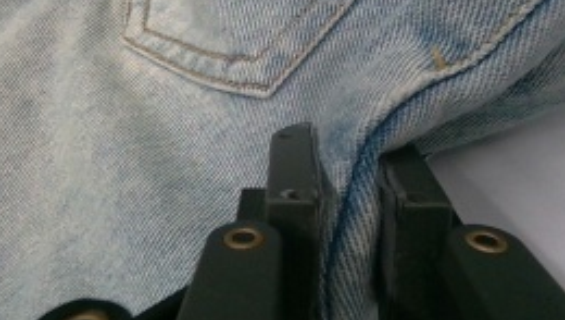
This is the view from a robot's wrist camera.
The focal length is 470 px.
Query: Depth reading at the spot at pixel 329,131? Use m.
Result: 0.092 m
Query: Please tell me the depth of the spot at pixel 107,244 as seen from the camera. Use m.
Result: 0.114 m
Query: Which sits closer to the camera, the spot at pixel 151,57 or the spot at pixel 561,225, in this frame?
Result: The spot at pixel 561,225
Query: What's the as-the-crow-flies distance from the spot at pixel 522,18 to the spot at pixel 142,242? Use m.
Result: 0.089 m
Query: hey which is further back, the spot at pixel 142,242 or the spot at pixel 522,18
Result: The spot at pixel 142,242
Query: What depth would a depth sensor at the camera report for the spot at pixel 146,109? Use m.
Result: 0.129 m
